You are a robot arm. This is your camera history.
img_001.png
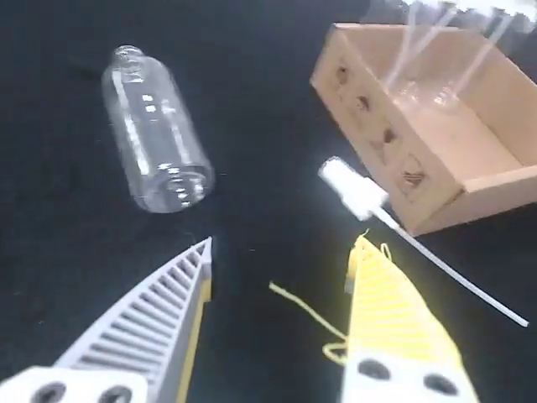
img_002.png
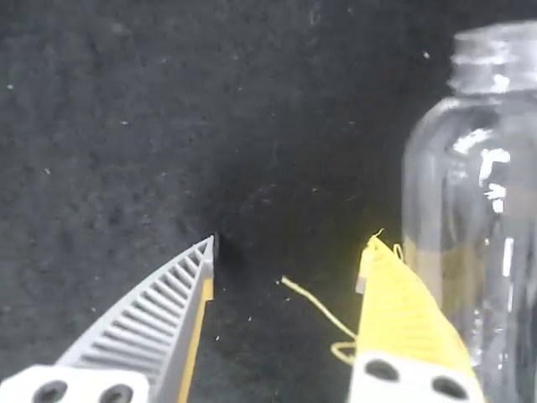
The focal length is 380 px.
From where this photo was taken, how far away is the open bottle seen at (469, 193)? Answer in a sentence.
As far as I can tell, the open bottle seen at (469, 193) is 11.4 centimeters from the camera.

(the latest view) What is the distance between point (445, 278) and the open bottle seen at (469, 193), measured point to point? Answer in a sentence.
The actual distance between point (445, 278) and the open bottle seen at (469, 193) is close to 2.8 centimeters.

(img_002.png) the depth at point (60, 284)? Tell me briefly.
Point (60, 284) is at a depth of 13.7 centimeters.

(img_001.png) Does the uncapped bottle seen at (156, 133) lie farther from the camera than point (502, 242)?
Nope.

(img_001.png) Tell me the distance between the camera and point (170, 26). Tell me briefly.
Measured from the camera, point (170, 26) is 32.4 centimeters away.

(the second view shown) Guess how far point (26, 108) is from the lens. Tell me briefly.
Point (26, 108) sits 12.3 centimeters from the camera.

